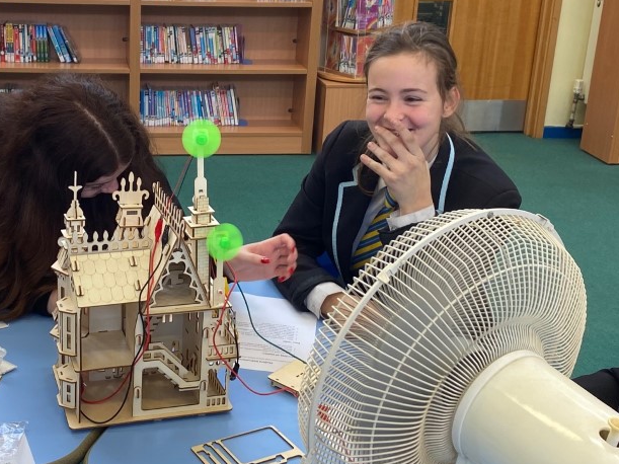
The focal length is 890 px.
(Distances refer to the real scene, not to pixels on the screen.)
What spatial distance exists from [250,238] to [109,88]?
1871 millimetres

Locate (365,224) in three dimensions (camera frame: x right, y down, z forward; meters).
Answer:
(0.13, -0.02, 2.18)

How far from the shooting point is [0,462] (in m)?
1.39

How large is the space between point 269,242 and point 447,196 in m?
0.46

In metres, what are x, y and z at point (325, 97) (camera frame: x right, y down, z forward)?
(0.09, -0.80, 5.29)

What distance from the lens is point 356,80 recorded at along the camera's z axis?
17.2 feet

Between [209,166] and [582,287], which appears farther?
[209,166]

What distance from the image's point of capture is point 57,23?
5.02 metres

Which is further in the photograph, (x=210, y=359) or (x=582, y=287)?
(x=210, y=359)

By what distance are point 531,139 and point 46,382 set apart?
194 inches

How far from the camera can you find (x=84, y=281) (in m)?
1.50

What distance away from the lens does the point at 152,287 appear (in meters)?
1.47

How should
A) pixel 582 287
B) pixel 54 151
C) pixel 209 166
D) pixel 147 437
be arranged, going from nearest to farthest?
pixel 582 287
pixel 147 437
pixel 54 151
pixel 209 166

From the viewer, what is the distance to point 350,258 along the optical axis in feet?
7.19

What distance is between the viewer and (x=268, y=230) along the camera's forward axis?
4.12 m

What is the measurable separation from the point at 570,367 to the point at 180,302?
26.5 inches

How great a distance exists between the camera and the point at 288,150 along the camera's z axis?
17.8 ft

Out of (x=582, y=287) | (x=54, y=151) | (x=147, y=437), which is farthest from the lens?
(x=54, y=151)

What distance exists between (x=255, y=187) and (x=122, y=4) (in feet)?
4.27

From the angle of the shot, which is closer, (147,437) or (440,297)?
(440,297)

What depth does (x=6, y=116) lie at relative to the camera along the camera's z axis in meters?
2.09

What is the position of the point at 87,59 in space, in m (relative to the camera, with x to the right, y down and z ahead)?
(-1.32, -1.03, 5.13)

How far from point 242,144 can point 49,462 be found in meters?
4.04
